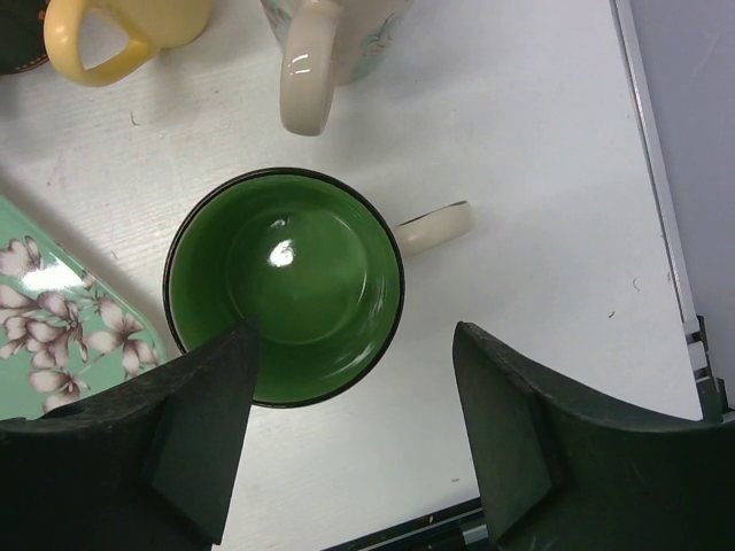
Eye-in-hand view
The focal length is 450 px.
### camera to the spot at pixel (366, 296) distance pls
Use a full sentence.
The estimated depth of the spot at pixel (366, 296) from the camera is 0.285 metres.

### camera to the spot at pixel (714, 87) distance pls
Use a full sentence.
The estimated depth of the spot at pixel (714, 87) from the camera is 0.300 metres.

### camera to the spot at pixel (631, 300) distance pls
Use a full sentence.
The estimated depth of the spot at pixel (631, 300) from the camera is 0.323 metres.

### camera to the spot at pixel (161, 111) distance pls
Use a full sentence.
The estimated depth of the spot at pixel (161, 111) from the camera is 0.281 metres.

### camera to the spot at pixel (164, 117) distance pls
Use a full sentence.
The estimated depth of the spot at pixel (164, 117) from the camera is 0.282 metres.

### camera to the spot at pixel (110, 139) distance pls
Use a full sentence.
The estimated depth of the spot at pixel (110, 139) from the camera is 0.279 metres.

